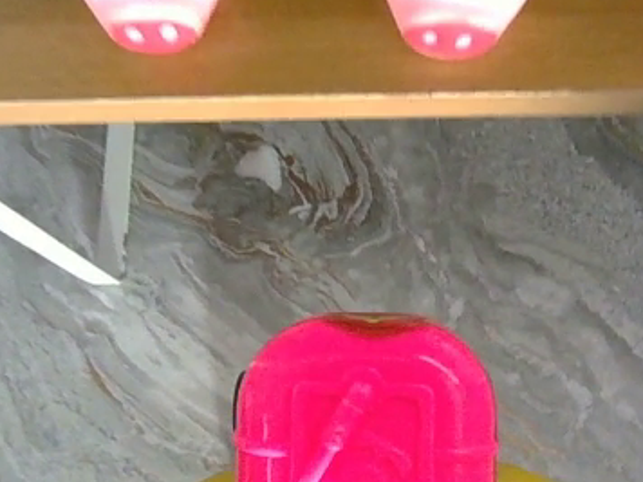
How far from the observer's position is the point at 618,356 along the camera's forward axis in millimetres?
285

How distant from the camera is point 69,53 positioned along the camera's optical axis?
0.151 m

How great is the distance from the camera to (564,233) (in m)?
0.298

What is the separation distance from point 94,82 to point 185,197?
16.5cm

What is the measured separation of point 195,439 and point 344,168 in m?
0.130

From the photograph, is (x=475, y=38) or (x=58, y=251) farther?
(x=58, y=251)

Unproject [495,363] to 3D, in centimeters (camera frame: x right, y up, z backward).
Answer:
(7.2, -5.1, -28.7)

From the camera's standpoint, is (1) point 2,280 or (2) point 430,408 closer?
(2) point 430,408

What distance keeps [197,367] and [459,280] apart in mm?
115

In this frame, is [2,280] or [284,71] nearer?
[284,71]

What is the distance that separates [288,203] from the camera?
0.309 meters

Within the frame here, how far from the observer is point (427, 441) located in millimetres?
64

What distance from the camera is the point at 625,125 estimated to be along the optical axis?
0.308 metres

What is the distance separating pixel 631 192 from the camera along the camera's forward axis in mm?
301

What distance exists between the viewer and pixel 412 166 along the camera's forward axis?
1.016ft

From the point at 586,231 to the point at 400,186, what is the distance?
0.270ft

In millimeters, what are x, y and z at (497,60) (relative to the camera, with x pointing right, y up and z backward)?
(37, 37, -144)
